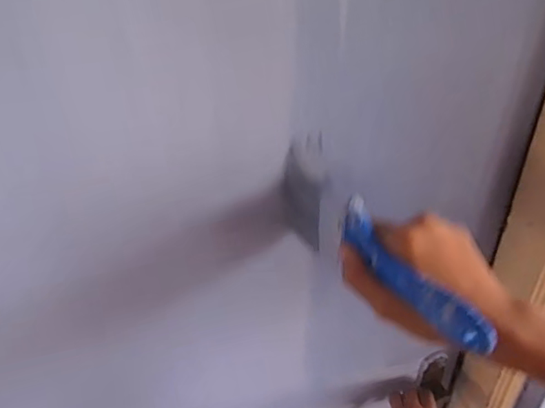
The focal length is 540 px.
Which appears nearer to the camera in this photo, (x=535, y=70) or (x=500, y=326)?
(x=500, y=326)

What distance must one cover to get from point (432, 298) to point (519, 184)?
0.26m

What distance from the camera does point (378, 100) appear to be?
1.412 ft

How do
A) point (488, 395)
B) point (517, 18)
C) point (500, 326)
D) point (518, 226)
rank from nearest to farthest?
point (500, 326)
point (517, 18)
point (518, 226)
point (488, 395)

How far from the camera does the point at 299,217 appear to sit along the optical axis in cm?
47.0

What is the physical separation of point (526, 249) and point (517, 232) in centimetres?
1.9

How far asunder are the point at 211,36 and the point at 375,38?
20.84 inches

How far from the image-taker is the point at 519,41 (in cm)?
44.5

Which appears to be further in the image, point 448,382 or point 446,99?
point 448,382

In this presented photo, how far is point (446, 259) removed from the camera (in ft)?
1.25

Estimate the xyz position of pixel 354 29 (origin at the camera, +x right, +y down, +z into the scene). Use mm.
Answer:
(60, -128, 395)

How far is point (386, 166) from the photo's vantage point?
462 mm

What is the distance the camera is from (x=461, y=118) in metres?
0.47

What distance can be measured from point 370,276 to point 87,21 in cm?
58.4

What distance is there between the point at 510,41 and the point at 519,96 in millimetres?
65

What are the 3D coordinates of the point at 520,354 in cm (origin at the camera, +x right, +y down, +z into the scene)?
(16.6, 10.1, 36.1)

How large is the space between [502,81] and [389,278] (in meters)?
0.21

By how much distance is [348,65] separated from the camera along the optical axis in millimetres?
410

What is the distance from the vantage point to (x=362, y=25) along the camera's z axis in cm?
39.5

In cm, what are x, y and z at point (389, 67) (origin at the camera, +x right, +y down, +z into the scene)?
(9.2, -10.7, 42.0)

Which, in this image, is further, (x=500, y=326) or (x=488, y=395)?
(x=488, y=395)

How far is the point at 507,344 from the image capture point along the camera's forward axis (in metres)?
0.36

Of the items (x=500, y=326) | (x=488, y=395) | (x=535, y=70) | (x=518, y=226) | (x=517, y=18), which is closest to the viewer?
(x=500, y=326)
